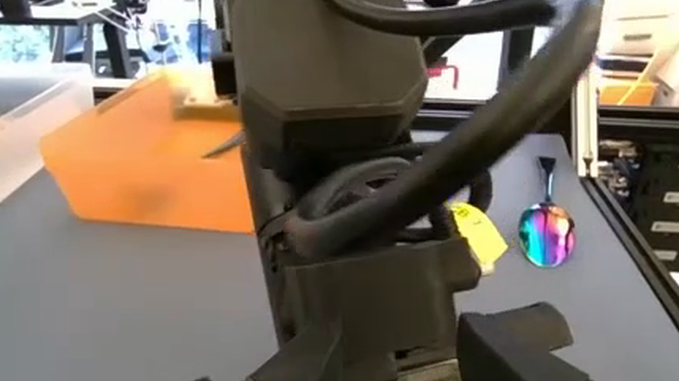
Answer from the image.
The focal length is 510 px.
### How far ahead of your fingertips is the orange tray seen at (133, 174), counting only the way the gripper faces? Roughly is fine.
Around 0.27m.

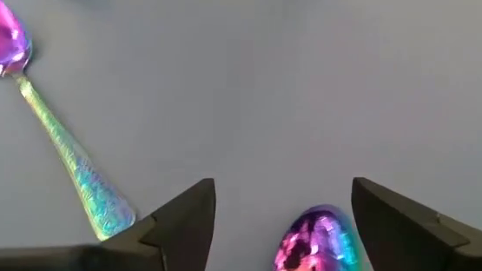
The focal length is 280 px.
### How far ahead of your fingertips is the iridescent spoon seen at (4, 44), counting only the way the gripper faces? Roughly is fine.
Around 0.10m.

